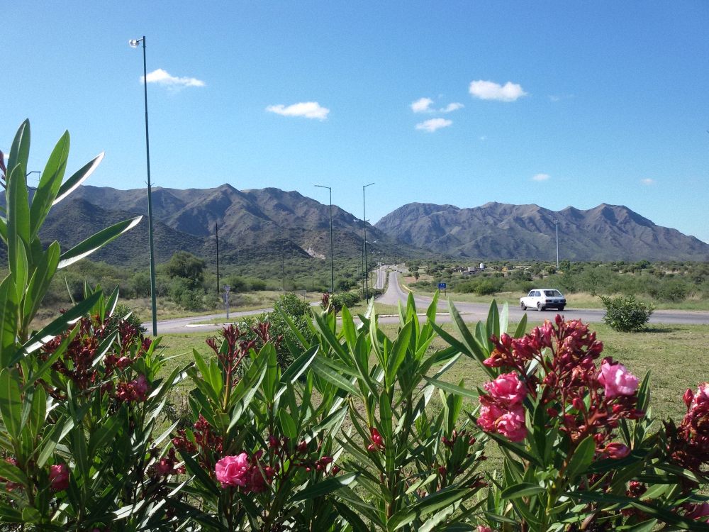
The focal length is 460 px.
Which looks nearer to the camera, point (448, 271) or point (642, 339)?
point (642, 339)

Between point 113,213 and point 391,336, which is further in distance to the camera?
point 113,213

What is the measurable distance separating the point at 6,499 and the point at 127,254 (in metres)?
61.5

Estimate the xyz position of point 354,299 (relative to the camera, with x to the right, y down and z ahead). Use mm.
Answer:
(-22, 2069, 28469)

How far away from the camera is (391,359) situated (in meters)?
0.92

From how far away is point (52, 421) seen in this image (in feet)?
3.82

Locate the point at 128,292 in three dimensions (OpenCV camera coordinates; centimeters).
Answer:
(-1876, 221, 3850)

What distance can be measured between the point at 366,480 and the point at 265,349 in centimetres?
40

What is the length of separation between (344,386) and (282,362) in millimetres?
8445

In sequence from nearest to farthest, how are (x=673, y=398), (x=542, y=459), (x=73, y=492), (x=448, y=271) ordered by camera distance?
(x=542, y=459), (x=73, y=492), (x=673, y=398), (x=448, y=271)

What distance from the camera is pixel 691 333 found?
14.0 m

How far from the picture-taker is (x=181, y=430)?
1257mm

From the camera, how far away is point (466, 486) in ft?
3.51

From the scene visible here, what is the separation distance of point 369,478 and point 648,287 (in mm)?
34520

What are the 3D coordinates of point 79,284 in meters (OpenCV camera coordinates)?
(-17.89, 1.22, 30.09)

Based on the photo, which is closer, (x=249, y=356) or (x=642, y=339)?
(x=249, y=356)

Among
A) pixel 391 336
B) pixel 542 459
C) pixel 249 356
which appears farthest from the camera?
pixel 391 336

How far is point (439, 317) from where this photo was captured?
71.5 feet

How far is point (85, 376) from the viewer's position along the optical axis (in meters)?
1.03

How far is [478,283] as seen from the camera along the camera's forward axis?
4656cm

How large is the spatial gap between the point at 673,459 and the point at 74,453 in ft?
3.73

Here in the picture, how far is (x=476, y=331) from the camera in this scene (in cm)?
104

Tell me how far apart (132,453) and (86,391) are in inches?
9.4
